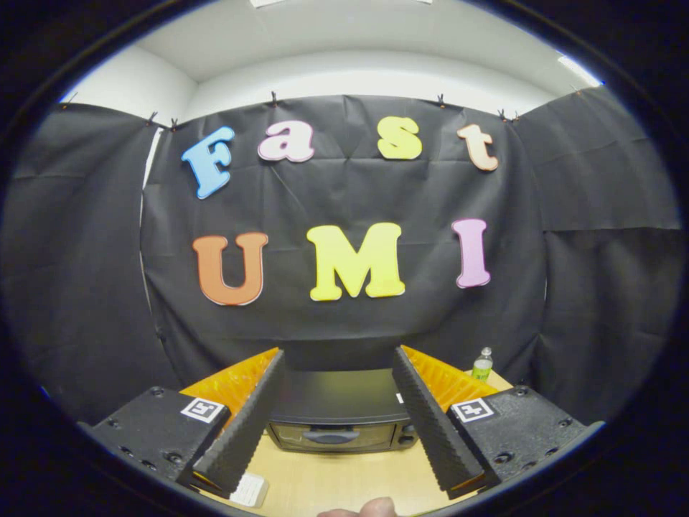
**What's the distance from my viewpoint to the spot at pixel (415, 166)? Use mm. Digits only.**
886

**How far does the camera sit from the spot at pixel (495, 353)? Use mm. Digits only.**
831

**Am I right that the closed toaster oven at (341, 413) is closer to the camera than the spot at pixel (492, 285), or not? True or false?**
true

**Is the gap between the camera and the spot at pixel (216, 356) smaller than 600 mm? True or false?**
false

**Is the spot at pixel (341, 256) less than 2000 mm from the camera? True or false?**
true

